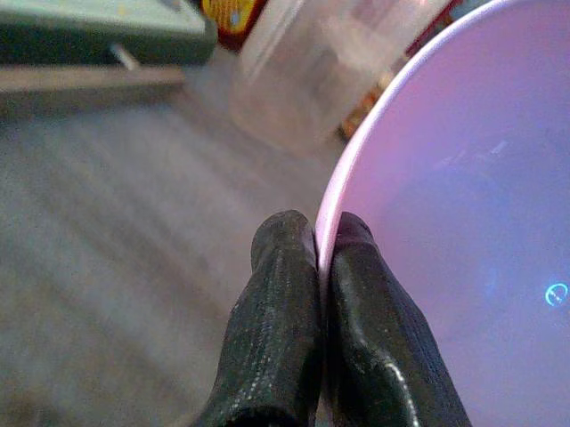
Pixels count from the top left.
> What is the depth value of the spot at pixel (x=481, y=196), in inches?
Its depth is about 5.1 in.
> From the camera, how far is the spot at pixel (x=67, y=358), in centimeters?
Maybe 10.0 cm.
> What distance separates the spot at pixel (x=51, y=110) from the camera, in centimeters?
15.3 cm or so.
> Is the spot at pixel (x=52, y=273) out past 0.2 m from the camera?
no
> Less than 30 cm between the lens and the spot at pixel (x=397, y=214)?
yes
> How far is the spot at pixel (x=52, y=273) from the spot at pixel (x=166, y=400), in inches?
About 2.1 in.
